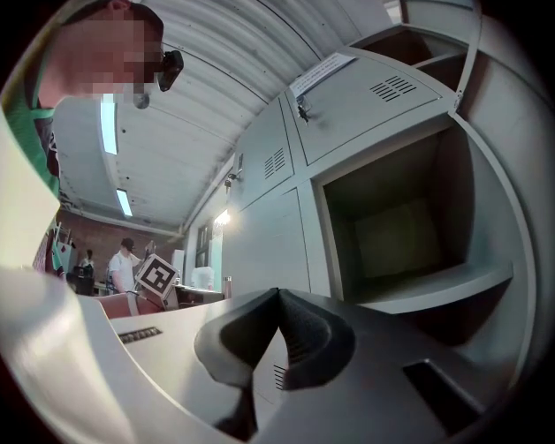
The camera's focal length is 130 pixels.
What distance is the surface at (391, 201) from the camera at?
33.3 cm

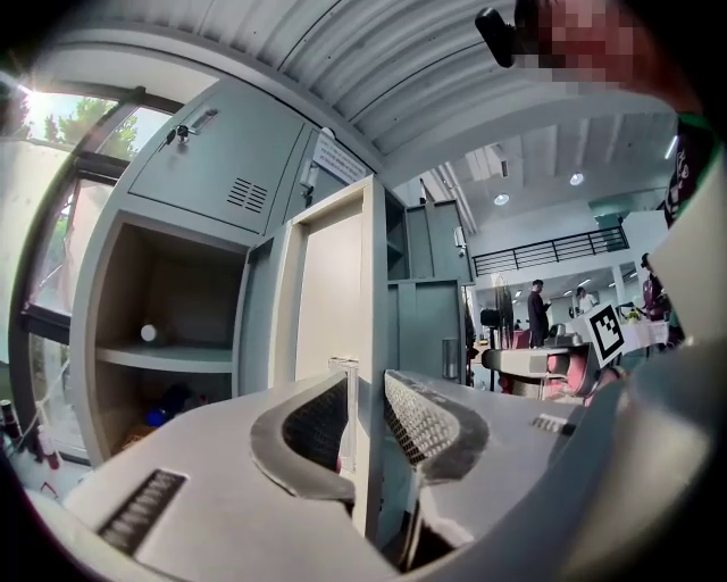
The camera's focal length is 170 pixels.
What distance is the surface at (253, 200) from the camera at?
27.9 cm

